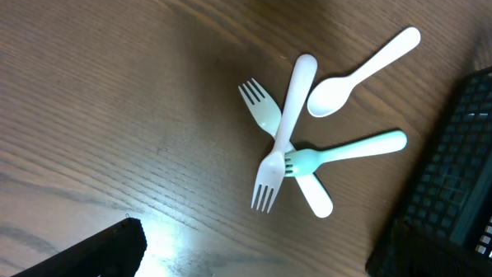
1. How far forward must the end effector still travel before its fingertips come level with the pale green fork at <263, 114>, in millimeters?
173
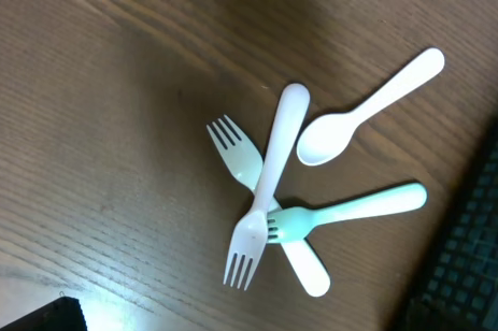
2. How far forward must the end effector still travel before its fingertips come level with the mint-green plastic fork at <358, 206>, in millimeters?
182
